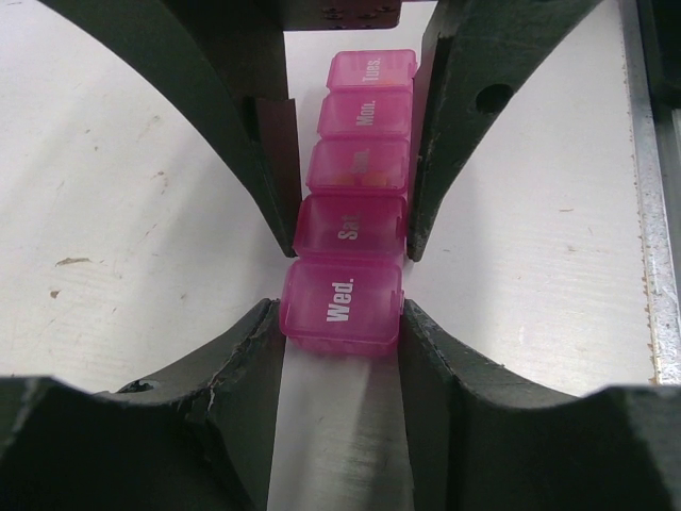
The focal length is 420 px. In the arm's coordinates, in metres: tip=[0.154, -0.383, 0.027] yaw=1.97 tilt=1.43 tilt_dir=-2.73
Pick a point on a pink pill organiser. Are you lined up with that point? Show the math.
Pink pill organiser: at (342, 297)
Spot straight below the gripper: (341, 310)
Offset right in the image ≈ 0.002 m
Offset up in the image ≈ -0.002 m
Image right, in the arm's axes = (cos(yaw), sin(yaw)) = (cos(1.97), sin(1.97)) = (-0.389, 0.921)
Image up, in the arm's axes = (-sin(yaw), cos(yaw)) = (-0.921, -0.389)
Move = offset right × image right + offset up × image up = 0.002 × (-0.389, 0.921) + (-0.002) × (-0.921, -0.389) = (0.001, 0.003) m
New position = tip + move = (0.154, -0.383) + (0.001, 0.003) = (0.155, -0.380) m
Distance to move = √(0.001² + 0.003²) = 0.003 m
Lined up (within 0.02 m)? 0.003 < 0.02, so yes
